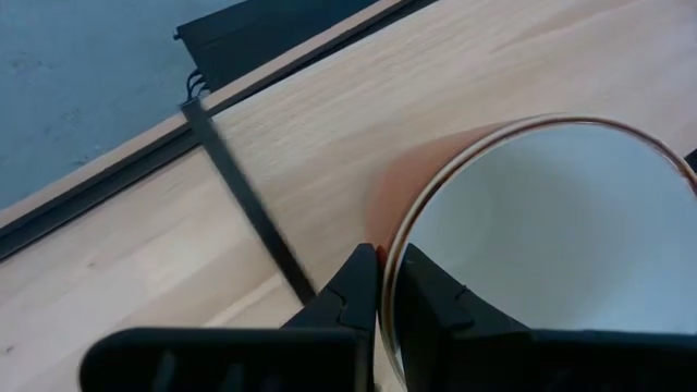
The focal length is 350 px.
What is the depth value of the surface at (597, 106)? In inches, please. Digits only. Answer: 10.3
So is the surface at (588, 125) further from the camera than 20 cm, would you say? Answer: no
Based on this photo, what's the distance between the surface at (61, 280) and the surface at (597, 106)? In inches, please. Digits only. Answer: 18.5
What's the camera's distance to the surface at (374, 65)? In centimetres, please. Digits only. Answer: 23.0
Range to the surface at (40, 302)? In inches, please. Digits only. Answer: 12.2
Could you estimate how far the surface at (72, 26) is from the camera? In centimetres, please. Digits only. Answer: 106.4
